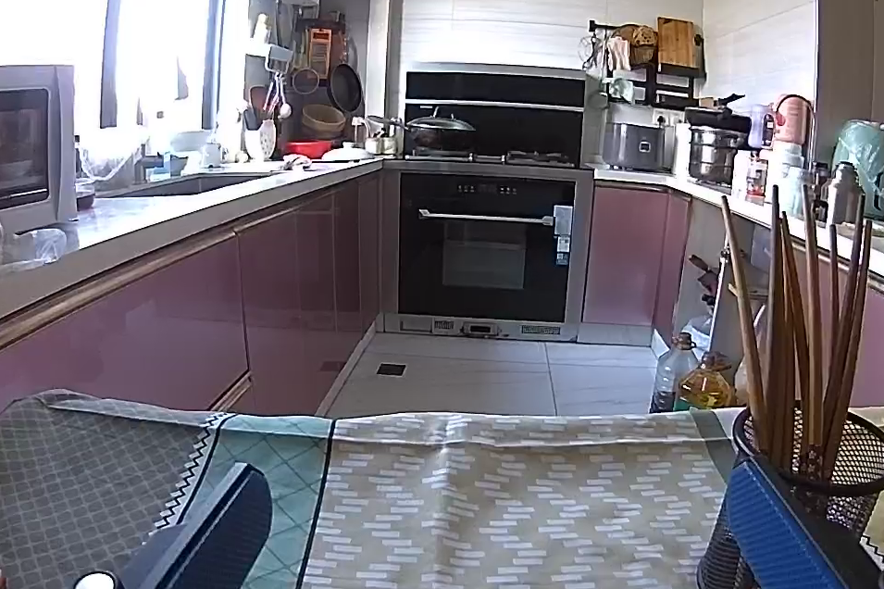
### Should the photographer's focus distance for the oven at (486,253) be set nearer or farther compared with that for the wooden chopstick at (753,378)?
Farther.

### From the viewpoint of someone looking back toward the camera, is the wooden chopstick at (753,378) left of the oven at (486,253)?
Yes.

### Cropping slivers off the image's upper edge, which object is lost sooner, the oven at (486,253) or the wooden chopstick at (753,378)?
The oven.

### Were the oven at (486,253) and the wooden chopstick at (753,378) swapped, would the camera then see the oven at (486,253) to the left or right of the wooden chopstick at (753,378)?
Right.

